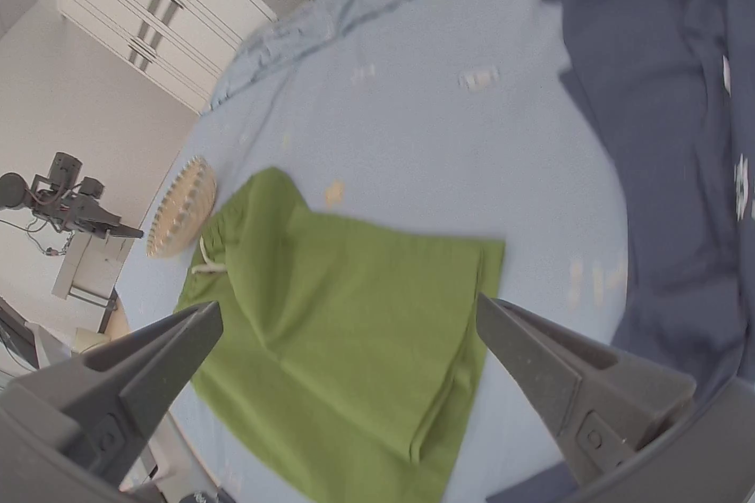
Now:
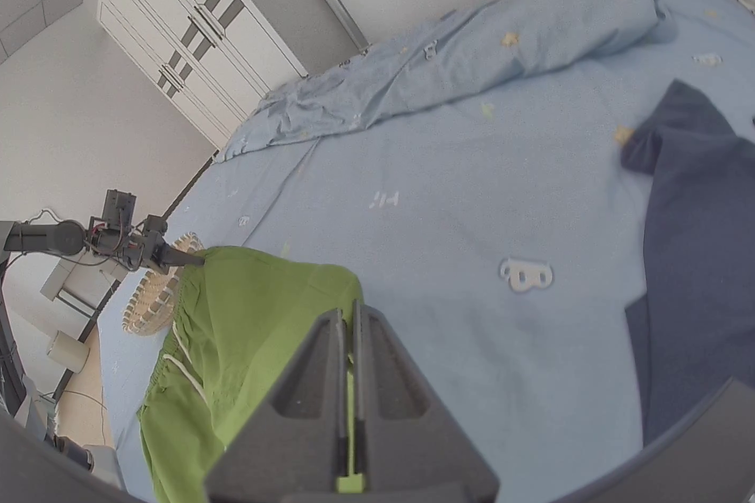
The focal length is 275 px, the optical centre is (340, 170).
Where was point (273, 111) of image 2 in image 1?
[251, 49]
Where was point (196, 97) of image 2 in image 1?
[170, 64]
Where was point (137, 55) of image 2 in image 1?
[104, 35]
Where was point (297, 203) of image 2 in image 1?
[289, 105]
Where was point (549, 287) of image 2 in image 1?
[497, 82]
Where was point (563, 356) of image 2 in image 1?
[518, 116]
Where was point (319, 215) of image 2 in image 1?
[310, 104]
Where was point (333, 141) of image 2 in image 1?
[313, 54]
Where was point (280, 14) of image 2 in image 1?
out of view
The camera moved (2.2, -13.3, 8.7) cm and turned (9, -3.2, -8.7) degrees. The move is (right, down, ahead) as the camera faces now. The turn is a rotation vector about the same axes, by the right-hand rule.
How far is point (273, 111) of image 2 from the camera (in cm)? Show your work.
Same point in image 1: (251, 49)
Lens distortion: too large to triangulate
Depth by eye ≈ 98.5 cm
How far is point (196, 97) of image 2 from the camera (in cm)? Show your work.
Same point in image 1: (170, 64)
Lens distortion: too large to triangulate
Depth by eye ≈ 197.1 cm
